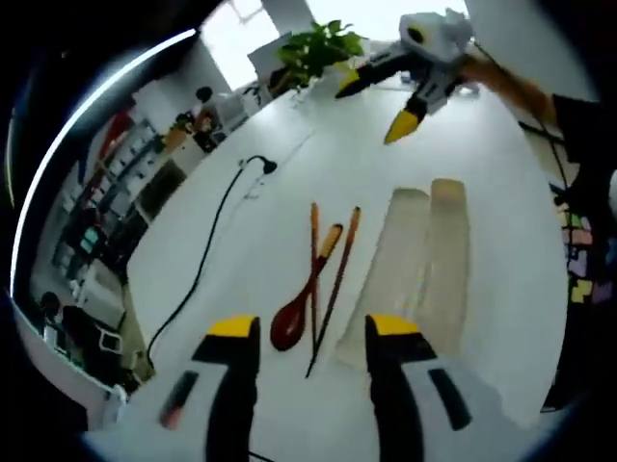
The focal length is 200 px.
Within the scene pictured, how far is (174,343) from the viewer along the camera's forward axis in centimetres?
26.1

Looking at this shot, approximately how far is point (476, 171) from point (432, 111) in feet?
0.489

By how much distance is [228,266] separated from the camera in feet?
1.059

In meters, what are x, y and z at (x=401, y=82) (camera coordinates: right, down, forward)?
(0.348, -0.586, 0.596)

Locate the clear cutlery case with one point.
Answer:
(424,265)

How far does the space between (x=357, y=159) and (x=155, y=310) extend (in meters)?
0.560

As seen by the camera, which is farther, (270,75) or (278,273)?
(270,75)

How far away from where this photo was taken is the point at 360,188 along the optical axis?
1.037 ft

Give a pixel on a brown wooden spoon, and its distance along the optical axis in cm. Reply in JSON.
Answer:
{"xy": [292, 320], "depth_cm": 21.4}

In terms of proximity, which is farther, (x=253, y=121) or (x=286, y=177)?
(x=253, y=121)

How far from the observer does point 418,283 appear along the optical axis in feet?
0.635

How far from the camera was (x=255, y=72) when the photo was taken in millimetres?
2196

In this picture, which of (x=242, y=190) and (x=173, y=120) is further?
(x=173, y=120)

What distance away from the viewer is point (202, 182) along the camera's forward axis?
2.078 feet

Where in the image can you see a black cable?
(207, 250)

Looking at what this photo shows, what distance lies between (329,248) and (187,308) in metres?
0.286

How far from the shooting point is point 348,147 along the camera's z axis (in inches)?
15.85

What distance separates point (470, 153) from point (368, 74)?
9.30 inches

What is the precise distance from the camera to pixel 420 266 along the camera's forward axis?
0.204 meters

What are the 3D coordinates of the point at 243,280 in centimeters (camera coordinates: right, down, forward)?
(-11.0, 8.1, 29.1)

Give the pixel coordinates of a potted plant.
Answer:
(318, 48)
